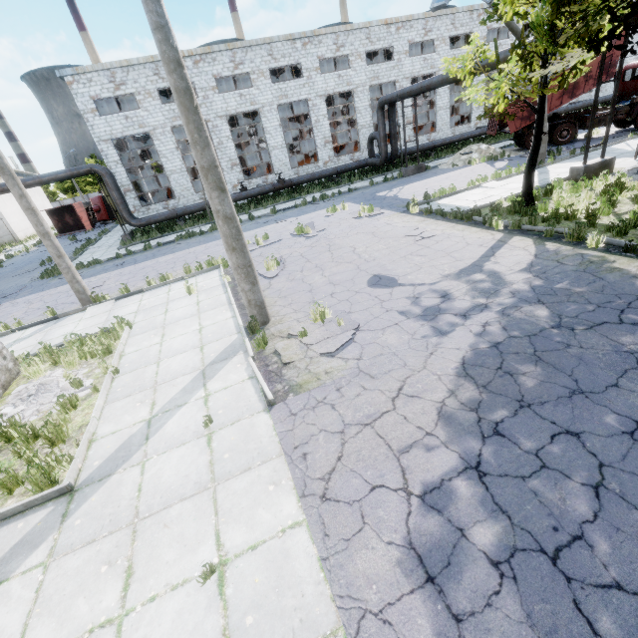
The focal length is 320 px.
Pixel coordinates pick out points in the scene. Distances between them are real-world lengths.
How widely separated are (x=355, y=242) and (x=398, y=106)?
26.7m

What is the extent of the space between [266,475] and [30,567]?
2919mm

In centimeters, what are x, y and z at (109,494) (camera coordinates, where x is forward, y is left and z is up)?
(447, 294, -247)

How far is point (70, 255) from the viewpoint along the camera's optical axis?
78.7ft

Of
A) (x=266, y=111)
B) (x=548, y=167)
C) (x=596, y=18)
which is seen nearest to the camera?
(x=596, y=18)

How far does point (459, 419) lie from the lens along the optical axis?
4355 mm

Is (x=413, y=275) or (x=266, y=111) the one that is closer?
(x=413, y=275)

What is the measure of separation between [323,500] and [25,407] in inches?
278

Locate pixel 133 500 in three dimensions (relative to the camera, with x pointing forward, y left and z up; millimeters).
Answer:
(4305, 2509, -2455)

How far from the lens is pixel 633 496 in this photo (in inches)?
124

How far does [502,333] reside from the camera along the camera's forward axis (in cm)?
573

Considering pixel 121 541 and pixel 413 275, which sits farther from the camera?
pixel 413 275

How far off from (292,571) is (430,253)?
869 cm

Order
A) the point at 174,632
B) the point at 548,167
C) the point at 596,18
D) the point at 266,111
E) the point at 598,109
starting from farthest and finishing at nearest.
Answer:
the point at 266,111, the point at 598,109, the point at 548,167, the point at 596,18, the point at 174,632

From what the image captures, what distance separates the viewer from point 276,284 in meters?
10.1

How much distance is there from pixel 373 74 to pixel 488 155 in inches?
584

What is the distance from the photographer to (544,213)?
9.73 m

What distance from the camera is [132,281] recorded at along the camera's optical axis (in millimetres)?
13984

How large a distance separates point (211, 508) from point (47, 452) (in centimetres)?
370

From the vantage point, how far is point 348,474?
400cm

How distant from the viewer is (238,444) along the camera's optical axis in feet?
15.7

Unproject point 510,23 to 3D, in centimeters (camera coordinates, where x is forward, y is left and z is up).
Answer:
(1377, -828, 1275)

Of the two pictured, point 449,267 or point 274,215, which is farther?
point 274,215
